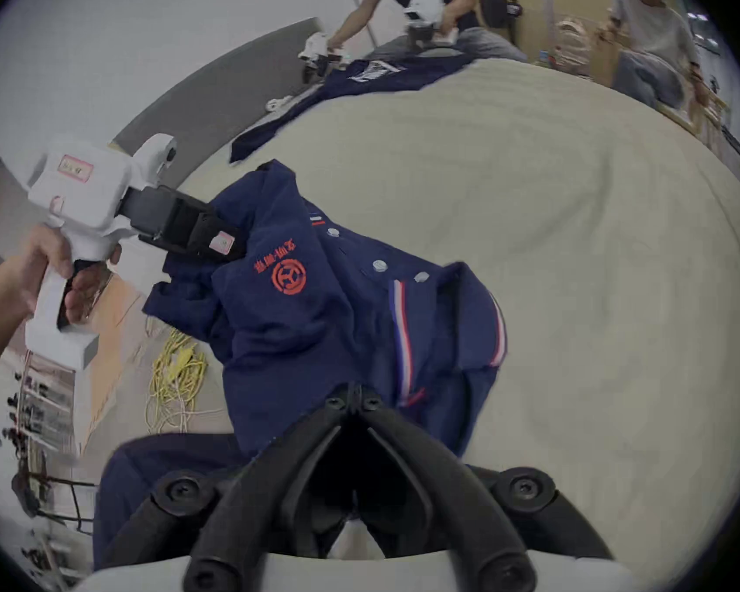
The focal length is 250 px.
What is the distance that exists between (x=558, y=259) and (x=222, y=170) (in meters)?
0.836

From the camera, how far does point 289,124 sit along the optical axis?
2.068 feet

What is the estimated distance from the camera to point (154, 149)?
138 millimetres

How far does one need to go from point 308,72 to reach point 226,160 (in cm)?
75.6

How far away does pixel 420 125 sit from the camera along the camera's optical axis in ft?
1.218

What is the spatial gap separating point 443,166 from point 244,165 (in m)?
0.534

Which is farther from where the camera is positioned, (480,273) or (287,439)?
(480,273)

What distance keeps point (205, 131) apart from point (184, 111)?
0.466ft

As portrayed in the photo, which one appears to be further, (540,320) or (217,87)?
(217,87)

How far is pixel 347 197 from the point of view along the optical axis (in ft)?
1.040

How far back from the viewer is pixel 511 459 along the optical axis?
13.0cm

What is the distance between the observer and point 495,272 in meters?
0.202

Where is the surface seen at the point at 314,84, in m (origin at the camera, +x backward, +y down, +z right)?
(-0.965, -1.109, -0.270)

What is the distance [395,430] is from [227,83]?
130.3cm

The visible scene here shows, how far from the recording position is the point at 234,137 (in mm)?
862

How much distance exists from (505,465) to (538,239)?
19.6 centimetres

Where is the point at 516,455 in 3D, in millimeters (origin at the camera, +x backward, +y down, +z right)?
(-131, 110, 102)

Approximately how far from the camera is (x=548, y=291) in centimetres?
17.7

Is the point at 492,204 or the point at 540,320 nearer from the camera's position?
the point at 540,320

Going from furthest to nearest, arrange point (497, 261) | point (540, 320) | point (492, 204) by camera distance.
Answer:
point (492, 204), point (497, 261), point (540, 320)

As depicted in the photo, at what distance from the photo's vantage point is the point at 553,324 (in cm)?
16.5

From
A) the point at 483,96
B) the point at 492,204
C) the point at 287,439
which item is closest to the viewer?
the point at 287,439

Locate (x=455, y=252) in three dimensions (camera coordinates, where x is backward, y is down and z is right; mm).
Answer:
(-225, -40, 81)
